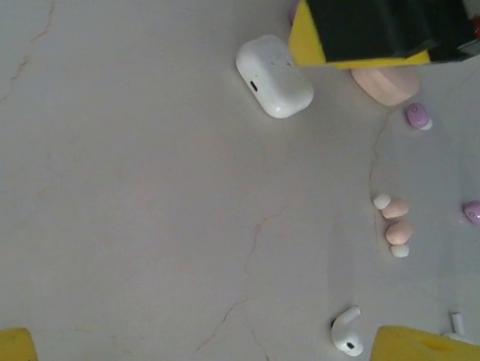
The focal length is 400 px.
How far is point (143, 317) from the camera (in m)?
0.203
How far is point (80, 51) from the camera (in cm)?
23.5
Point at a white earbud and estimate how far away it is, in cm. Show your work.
Pixel: (345, 339)
Edges: (345, 312), (348, 354)
Size in pixels = √((348 − 345)² + (354 − 312)²) = 42 px
Physical size ≈ 2.6 cm
Distance from the camera = focal length × physical size ÷ size in pixels = 400 × 2.6 ÷ 42 = 24.8 cm
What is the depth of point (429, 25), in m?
0.175
